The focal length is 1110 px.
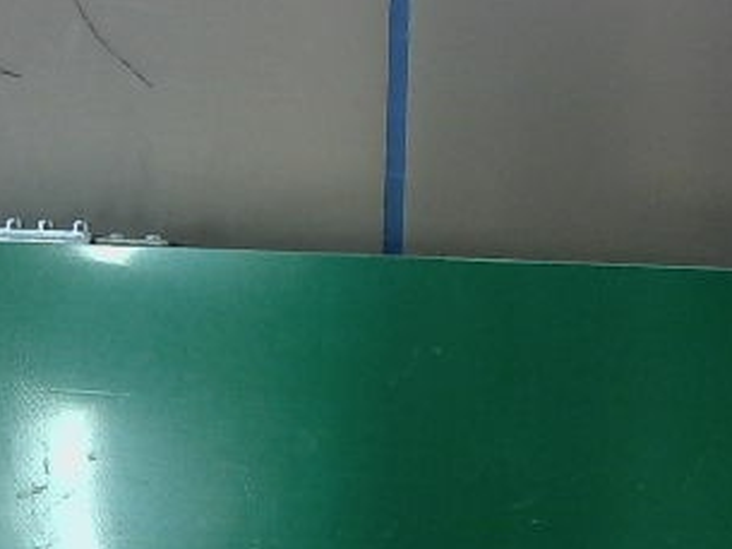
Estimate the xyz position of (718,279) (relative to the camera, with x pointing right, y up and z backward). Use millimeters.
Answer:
(155, -2, -489)

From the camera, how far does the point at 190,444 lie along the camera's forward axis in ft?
1.583

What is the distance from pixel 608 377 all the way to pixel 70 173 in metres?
0.278

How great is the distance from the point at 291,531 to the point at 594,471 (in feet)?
0.444

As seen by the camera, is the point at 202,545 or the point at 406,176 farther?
the point at 406,176

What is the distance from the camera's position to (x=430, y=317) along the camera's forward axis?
0.487 metres

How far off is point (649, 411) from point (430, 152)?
168mm

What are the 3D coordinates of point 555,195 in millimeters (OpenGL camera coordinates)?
(95, 40, -559)

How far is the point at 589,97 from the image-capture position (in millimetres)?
561

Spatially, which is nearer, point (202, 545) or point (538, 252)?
point (202, 545)

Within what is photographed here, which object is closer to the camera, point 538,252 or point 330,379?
point 330,379

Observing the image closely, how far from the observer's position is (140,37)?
557mm

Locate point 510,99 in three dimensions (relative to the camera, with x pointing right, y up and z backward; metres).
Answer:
(0.072, 0.088, -0.560)

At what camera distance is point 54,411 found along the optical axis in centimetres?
48.2

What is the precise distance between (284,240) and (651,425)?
0.198 meters

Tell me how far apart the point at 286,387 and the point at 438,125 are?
0.161 m

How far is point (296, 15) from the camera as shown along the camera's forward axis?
559 millimetres

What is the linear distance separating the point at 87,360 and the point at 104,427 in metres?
0.030

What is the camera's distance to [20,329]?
48.2cm

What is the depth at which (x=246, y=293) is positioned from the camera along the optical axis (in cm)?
48.6

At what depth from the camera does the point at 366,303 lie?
48.7cm
